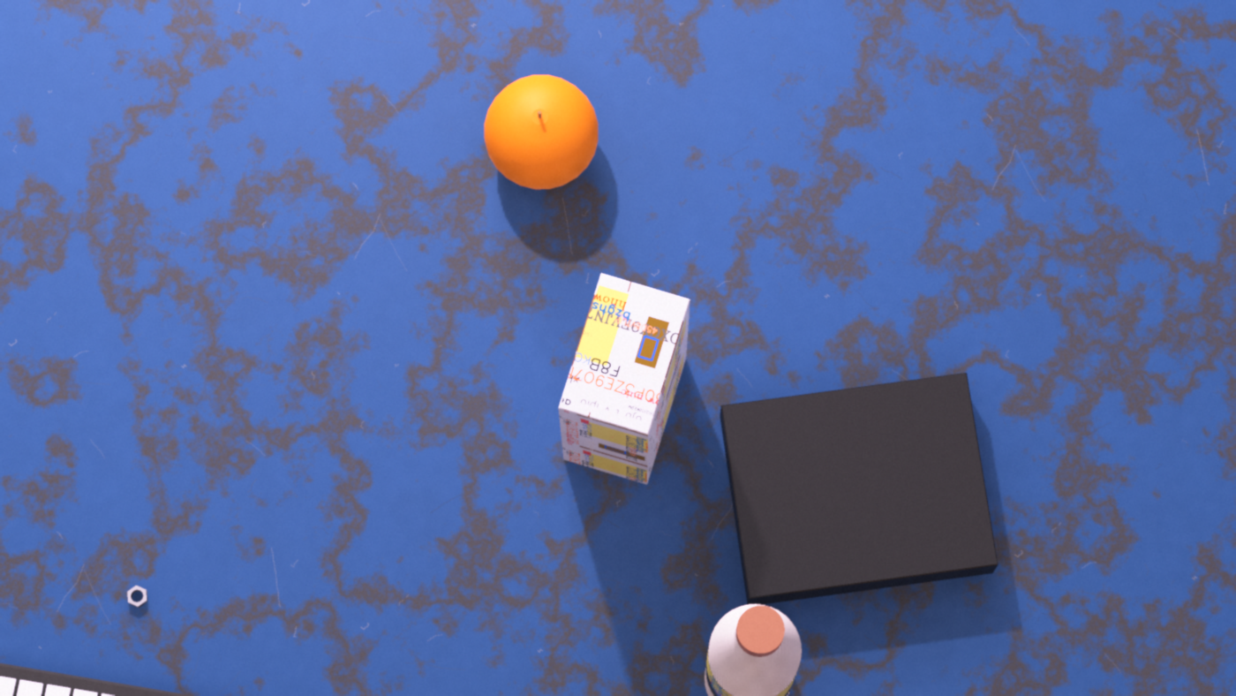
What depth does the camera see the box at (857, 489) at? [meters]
Depth: 2.30 m.
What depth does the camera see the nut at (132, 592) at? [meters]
Depth: 2.32 m.
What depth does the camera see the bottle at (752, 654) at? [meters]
Depth: 2.09 m.
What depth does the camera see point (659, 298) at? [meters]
Depth: 2.19 m.
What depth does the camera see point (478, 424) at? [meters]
Depth: 2.35 m.
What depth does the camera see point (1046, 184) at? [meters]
Depth: 2.39 m.
